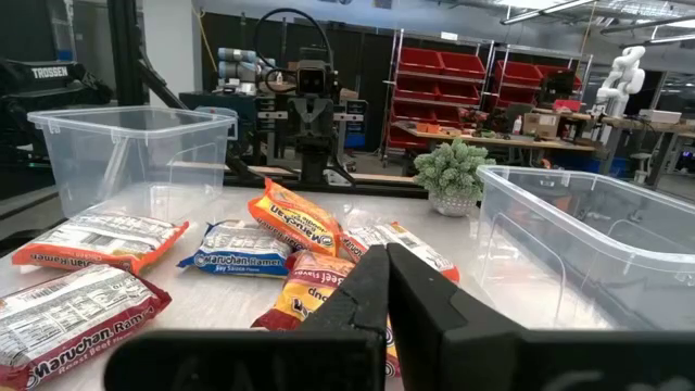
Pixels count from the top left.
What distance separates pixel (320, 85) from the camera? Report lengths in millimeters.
~578 millimeters.
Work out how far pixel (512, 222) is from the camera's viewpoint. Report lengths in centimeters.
~37.9 centimeters.
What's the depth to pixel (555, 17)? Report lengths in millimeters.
~4844 millimeters.
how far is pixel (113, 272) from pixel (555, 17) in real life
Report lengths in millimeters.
~6049 millimeters.
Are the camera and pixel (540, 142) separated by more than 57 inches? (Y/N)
Y.
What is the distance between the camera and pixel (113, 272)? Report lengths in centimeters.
~34.6 centimeters.
